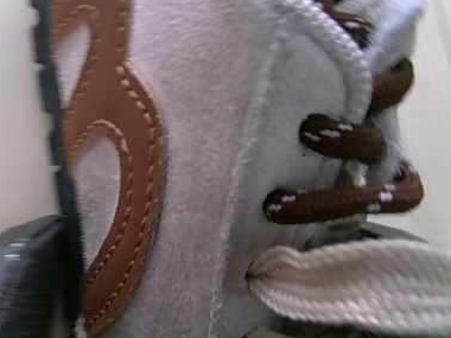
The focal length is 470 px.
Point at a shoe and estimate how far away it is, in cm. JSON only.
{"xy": [226, 51], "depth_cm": 6.8}
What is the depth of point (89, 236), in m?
0.092
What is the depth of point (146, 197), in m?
0.079
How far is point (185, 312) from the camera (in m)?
0.074
